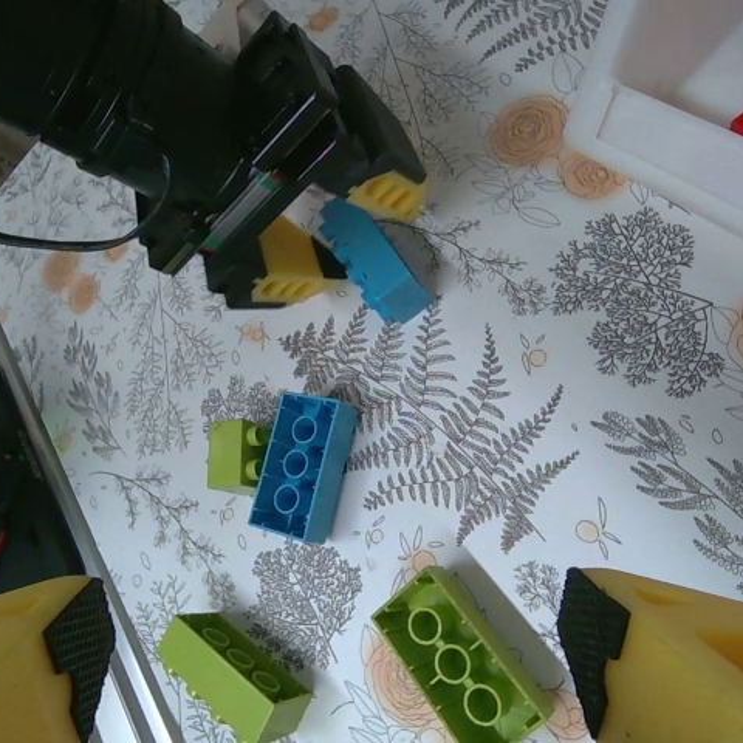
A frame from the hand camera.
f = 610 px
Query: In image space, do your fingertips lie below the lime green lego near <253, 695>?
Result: No.
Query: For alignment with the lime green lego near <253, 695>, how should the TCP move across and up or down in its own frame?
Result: Aligning the claw with the lime green lego near <253, 695> in the tool frame takes 3.0 centimetres to the left and 14.8 centimetres down.
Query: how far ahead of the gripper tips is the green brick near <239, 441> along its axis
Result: About 17.1 centimetres.
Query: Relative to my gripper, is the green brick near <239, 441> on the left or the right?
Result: Pretty sure it's left.
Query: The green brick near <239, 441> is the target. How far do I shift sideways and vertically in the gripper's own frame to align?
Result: The alignment correction needed for the green brick near <239, 441> in the gripper's frame is 4.1 centimetres to the left and 7.6 centimetres down.
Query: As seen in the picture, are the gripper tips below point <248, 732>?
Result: No.
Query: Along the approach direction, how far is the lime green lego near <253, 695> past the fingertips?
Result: The lime green lego near <253, 695> is 9.4 centimetres ahead.
